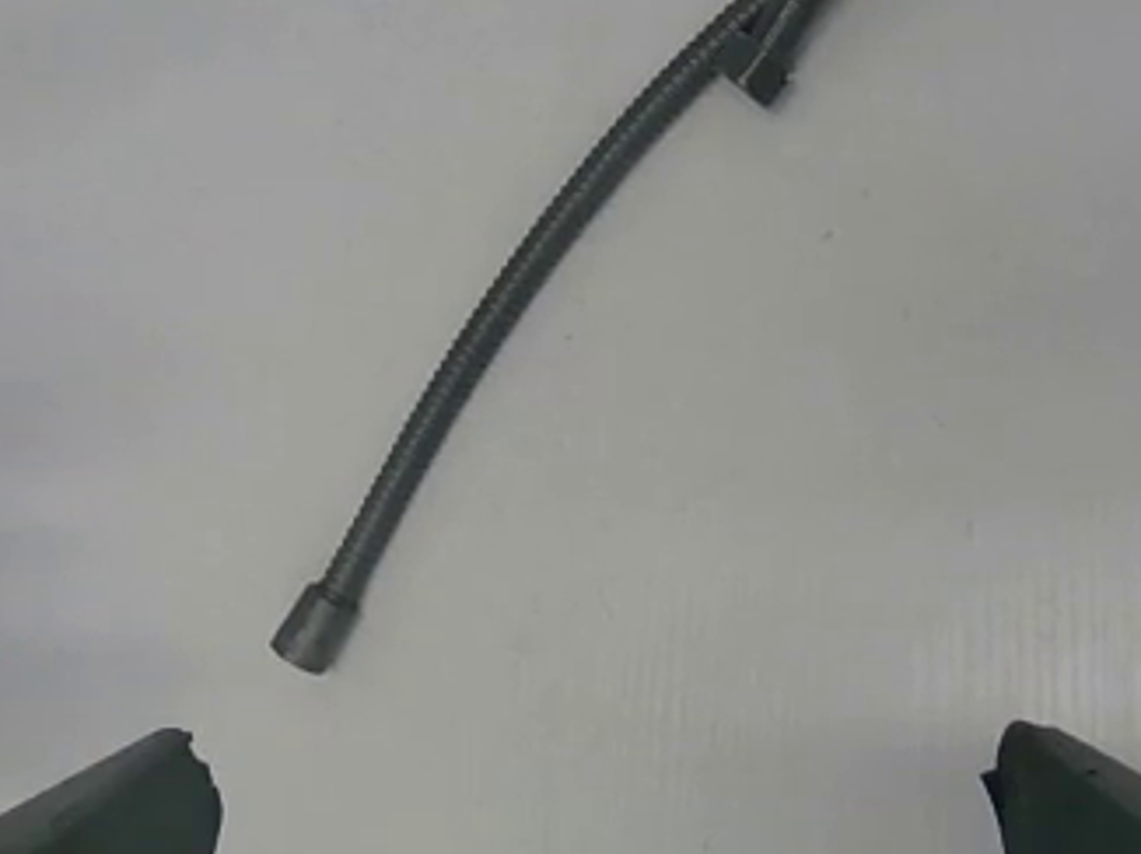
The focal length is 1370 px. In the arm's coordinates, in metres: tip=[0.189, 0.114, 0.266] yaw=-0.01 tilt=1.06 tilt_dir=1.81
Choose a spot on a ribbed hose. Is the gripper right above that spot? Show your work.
Ribbed hose: at (477, 348)
Spot straight below the gripper: (993, 758)
Gap right in the picture ≈ -0.159 m
Gap up in the picture ≈ 0.136 m
Picture right, in the arm's axes = (cos(yaw), sin(yaw)) = (cos(-0.01), sin(-0.01)) = (1.000, -0.010)
Picture up, in the arm's axes = (-sin(yaw), cos(yaw)) = (0.010, 1.000)
Move = gap right × picture right + gap up × picture up = -0.159 × (1.000, -0.010) + 0.136 × (0.010, 1.000) = (-0.158, 0.138) m
Goal = tip + move = (0.189, 0.114) + (-0.158, 0.138) = (0.031, 0.252) m
Distance to move = √((-0.158)² + 0.138²) = 0.210 m
Lined up (within 0.02 m)? 0.210 ≥ 0.02, so no
